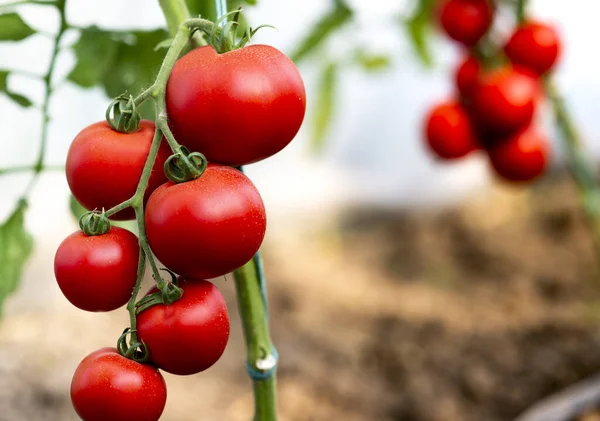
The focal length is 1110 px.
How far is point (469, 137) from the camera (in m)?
1.011
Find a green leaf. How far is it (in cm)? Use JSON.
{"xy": [118, 61], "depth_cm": 67.6}
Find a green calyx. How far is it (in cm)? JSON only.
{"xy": [226, 32], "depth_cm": 48.4}
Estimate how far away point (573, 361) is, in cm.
104.3
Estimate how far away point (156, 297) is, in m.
0.485
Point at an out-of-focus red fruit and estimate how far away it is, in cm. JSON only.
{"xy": [504, 101], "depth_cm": 94.3}
